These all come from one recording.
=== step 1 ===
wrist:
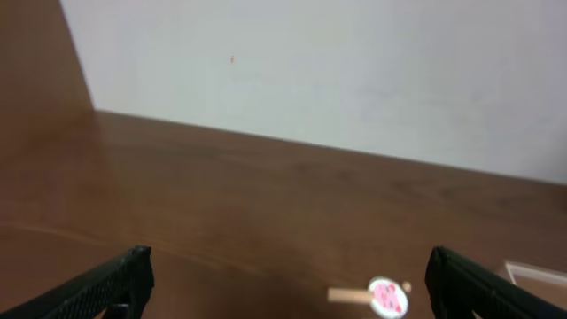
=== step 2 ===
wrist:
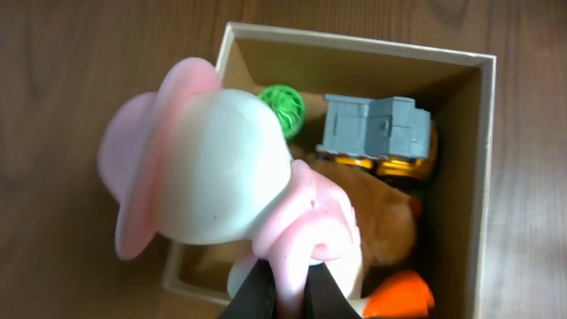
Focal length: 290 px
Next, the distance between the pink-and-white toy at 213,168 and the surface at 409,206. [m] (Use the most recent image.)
0.174 meters
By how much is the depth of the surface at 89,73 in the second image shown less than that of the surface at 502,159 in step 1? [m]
0.268 meters
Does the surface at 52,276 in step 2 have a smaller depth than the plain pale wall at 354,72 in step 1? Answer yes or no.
yes
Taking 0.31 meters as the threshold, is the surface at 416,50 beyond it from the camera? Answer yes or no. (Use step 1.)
yes
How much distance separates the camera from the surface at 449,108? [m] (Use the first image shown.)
0.559 meters
